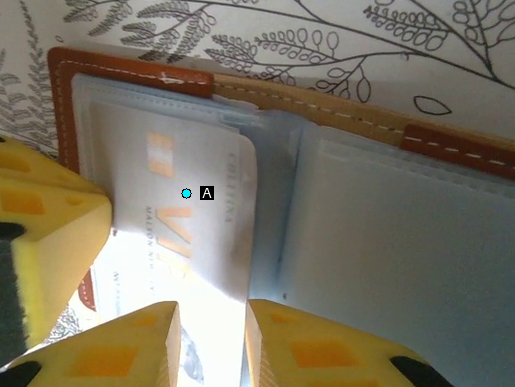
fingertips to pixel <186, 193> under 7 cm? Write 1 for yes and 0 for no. 1
